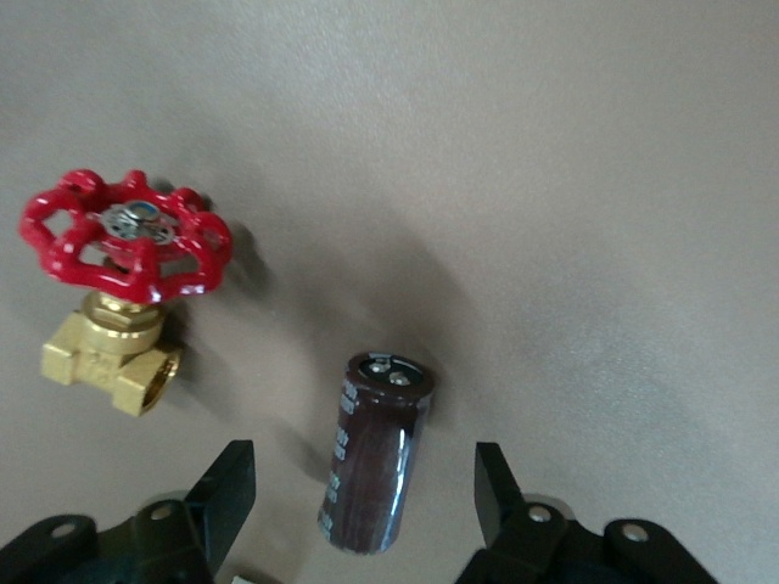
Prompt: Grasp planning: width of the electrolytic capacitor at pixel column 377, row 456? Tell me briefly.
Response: Around 0.026 meters across.

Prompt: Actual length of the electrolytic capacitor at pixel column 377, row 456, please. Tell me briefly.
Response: Maybe 0.068 meters.

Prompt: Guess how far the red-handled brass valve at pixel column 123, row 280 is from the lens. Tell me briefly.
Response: Close to 0.116 meters.

